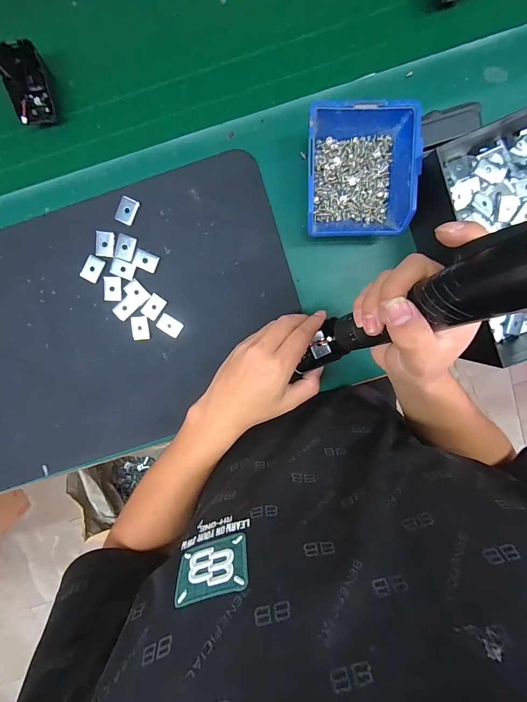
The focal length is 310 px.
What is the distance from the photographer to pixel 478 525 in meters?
0.188

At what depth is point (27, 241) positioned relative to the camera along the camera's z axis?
14.57 inches

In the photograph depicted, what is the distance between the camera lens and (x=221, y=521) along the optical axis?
218mm

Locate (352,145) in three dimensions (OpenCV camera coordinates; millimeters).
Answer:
(100, -233, 353)

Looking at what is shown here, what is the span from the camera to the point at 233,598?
0.174 m

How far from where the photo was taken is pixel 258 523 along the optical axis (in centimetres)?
20.9

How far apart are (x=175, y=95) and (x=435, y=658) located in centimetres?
51.1

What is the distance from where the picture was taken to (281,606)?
0.168m

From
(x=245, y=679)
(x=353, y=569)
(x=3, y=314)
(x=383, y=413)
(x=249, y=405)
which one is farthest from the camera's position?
(x=3, y=314)

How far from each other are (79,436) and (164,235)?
0.918 feet

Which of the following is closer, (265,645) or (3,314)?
(265,645)

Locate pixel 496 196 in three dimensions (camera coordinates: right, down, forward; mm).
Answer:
(261, -174, 351)

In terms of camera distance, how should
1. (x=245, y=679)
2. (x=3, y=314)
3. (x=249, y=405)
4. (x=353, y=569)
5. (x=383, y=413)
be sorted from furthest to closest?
1. (x=3, y=314)
2. (x=383, y=413)
3. (x=249, y=405)
4. (x=353, y=569)
5. (x=245, y=679)

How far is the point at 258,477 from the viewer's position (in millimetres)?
252

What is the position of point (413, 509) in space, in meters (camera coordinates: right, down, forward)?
(0.099, 0.105, 0.206)

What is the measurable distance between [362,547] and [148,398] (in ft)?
0.992

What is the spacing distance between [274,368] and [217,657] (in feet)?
0.617

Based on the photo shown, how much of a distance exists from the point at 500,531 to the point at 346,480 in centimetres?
9.5

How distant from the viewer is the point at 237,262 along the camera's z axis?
14.97 inches

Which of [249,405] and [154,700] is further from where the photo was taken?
[249,405]

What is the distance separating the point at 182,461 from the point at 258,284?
21.9 cm

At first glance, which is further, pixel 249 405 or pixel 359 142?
pixel 359 142

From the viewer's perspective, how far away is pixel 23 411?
1.316 ft
